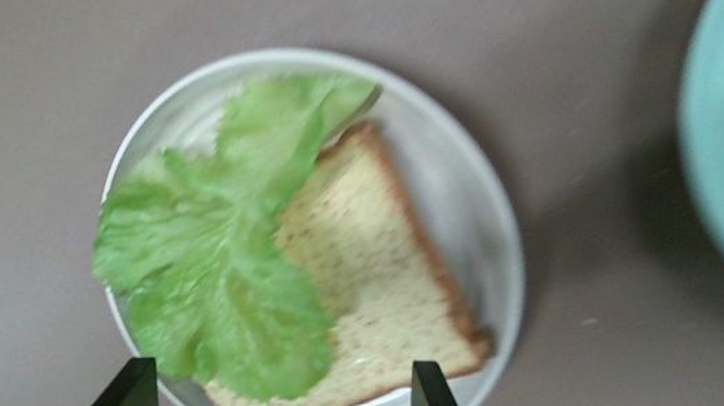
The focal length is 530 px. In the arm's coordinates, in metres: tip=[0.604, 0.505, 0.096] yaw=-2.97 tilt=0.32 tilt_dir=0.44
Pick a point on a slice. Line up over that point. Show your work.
Slice: at (352, 229)
Going straight down, the gripper lands at: (348, 291)
Error right in the picture ≈ 0.002 m
Error up in the picture ≈ 0.027 m
Picture right, in the arm's axes = (cos(yaw), sin(yaw)) = (cos(-2.97), sin(-2.97)) = (-0.985, -0.171)
Picture up, in the arm's axes = (-sin(yaw), cos(yaw)) = (0.171, -0.985)
Move = error right × picture right + error up × picture up = 0.002 × (-0.985, -0.171) + 0.027 × (0.171, -0.985) = (0.003, -0.027) m
Goal = tip + move = (0.604, 0.505) + (0.003, -0.027) = (0.607, 0.478) m
Distance to move = √(0.003² + (-0.027)²) = 0.027 m
Lined up to begin with (within 0.02 m)? 0.027 ≥ 0.02, so no
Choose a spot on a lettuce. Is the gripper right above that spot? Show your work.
Lettuce: at (224, 309)
Going straight down, the gripper lands at: (348, 291)
Error right in the picture ≈ -0.052 m
Error up in the picture ≈ -0.009 m
Picture right, in the arm's axes = (cos(yaw), sin(yaw)) = (cos(-2.97), sin(-2.97)) = (-0.985, -0.171)
Picture up, in the arm's axes = (-sin(yaw), cos(yaw)) = (0.171, -0.985)
Move = error right × picture right + error up × picture up = -0.052 × (-0.985, -0.171) + (-0.009) × (0.171, -0.985) = (0.050, 0.018) m
Goal = tip + move = (0.604, 0.505) + (0.050, 0.018) = (0.654, 0.523) m
Distance to move = √(0.050² + 0.018²) = 0.053 m
Lined up (within 0.02 m)? 0.053 ≥ 0.02, so no
